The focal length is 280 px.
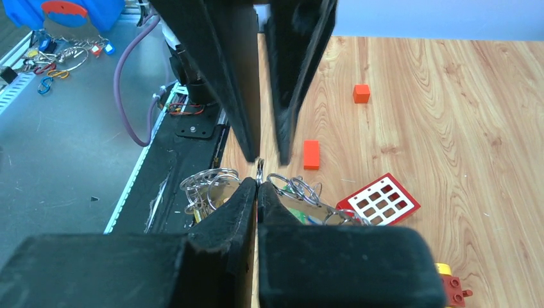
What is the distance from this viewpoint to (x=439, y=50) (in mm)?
606

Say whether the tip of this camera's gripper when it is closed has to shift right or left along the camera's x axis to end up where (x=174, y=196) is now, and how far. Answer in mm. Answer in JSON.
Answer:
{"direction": "left", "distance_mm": 145}

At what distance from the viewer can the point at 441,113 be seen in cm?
50.6

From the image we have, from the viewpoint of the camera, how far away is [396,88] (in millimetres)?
548

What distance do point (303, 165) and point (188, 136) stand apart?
211 mm

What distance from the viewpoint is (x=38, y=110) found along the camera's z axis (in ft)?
1.84

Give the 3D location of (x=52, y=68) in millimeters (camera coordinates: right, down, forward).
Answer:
(-504, -194, 632)

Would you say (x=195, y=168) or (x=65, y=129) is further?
(x=65, y=129)

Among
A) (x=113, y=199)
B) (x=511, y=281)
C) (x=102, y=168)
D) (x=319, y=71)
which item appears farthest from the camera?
(x=319, y=71)

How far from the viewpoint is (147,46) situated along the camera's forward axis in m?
0.66

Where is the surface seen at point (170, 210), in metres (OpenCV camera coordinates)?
(-0.153, 0.090, 0.427)

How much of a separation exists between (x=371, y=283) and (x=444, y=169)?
494 millimetres

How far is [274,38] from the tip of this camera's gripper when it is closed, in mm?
83

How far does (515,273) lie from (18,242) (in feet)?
2.28

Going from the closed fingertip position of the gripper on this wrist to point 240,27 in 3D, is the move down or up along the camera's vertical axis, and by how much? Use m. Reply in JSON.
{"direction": "up", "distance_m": 0.067}

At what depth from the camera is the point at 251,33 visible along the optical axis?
0.407 ft

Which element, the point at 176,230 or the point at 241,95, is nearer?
the point at 241,95

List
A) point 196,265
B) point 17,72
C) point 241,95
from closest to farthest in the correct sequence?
point 196,265 < point 241,95 < point 17,72

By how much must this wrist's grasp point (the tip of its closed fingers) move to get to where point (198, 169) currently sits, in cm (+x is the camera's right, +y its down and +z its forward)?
(-11.3, 1.1, 31.5)

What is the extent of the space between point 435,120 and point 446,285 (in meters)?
0.29

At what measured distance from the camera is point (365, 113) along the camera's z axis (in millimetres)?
516

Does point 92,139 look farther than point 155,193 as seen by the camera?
Yes

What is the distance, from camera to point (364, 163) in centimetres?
45.6

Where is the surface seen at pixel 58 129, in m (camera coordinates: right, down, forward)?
(-0.409, -0.045, 0.529)

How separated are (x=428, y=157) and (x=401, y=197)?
12.0cm

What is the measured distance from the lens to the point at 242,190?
126 millimetres

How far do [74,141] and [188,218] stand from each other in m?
0.28
